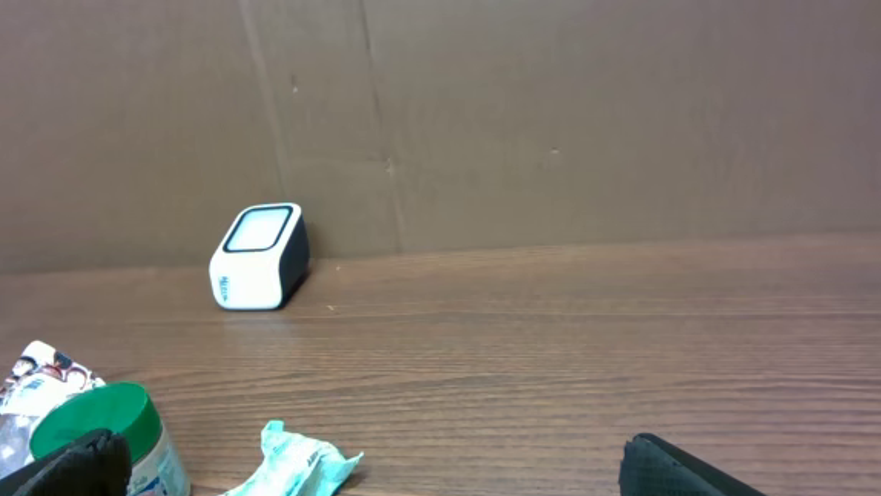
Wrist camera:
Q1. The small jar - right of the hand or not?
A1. Nope.

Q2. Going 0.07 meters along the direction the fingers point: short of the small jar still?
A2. Yep.

